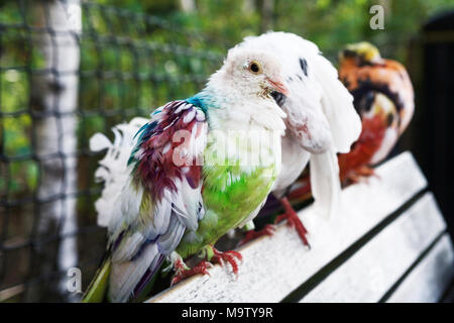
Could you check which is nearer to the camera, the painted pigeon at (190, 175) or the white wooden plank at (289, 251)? painted pigeon
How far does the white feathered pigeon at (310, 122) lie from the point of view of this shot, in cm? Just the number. 82
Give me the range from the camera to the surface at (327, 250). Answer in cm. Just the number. 98
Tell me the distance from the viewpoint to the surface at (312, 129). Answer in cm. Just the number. 82
